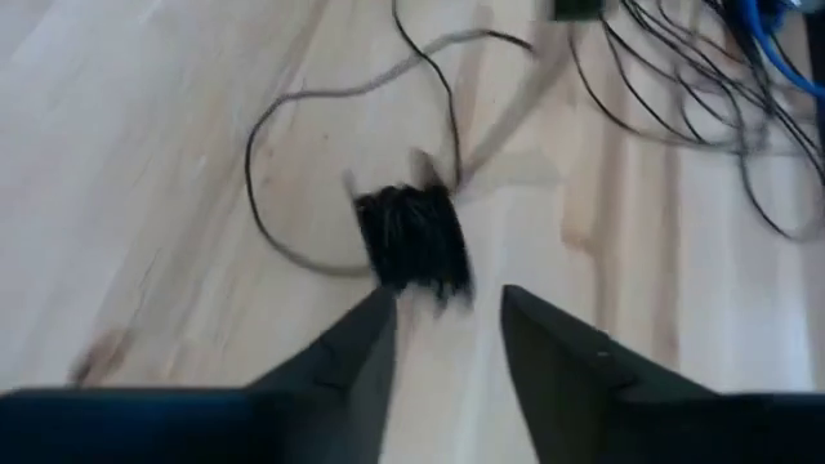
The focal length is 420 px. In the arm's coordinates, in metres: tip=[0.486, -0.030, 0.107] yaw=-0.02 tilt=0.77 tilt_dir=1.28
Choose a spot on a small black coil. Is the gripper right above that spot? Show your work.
Small black coil: at (413, 241)
Going straight down, the gripper lands at: (377, 344)
Error right in the picture ≈ 0.011 m
Error up in the picture ≈ 0.045 m
Picture right, in the arm's axes = (cos(yaw), sin(yaw)) = (cos(-0.02), sin(-0.02)) = (1.000, -0.020)
Picture up, in the arm's axes = (-sin(yaw), cos(yaw)) = (0.020, 1.000)
Move = error right × picture right + error up × picture up = 0.011 × (1.000, -0.020) + 0.045 × (0.020, 1.000) = (0.012, 0.045) m
Target = tip + move = (0.486, -0.030) + (0.012, 0.045) = (0.498, 0.015) m
Distance to move = √(0.012² + 0.045²) = 0.047 m
Lined up (within 0.02 m)? 0.047 ≥ 0.02, so no
